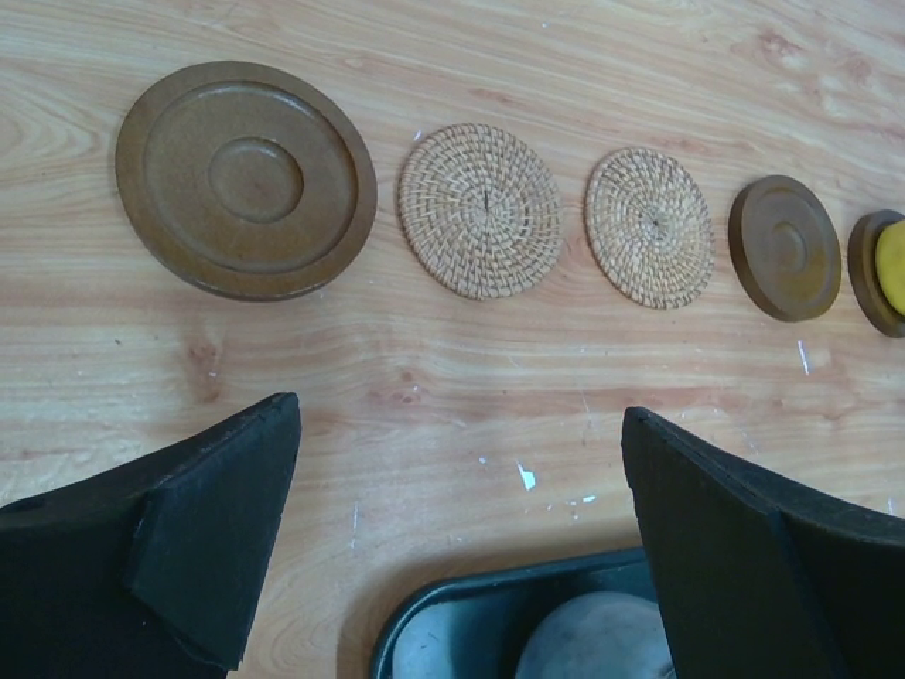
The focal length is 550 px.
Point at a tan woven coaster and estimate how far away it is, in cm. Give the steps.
Location: (478, 197)
Edges: (480, 125), (480, 299)
Apparent span = 299 - 125 = 174 px
Real span ≈ 9.8 cm
Distance = focal length * real span / apparent span = 550 * 9.8 / 174 = 31.0 cm
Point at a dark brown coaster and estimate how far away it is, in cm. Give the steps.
Location: (246, 180)
Edges: (118, 181), (375, 181)
Apparent span = 375 - 118 = 257 px
Real span ≈ 10.9 cm
Distance = focal length * real span / apparent span = 550 * 10.9 / 257 = 23.3 cm
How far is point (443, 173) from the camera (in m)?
0.291
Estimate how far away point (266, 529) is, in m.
0.126
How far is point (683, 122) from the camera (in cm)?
38.5
